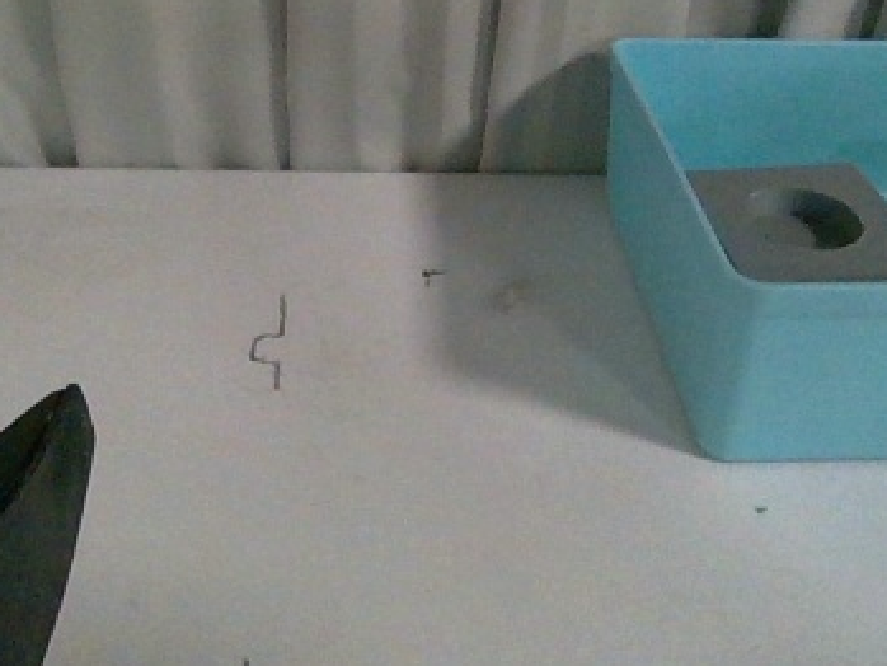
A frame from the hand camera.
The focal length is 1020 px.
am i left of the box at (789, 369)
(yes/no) yes
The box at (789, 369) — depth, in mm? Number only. 407
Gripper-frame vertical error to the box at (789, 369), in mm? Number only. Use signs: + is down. 198
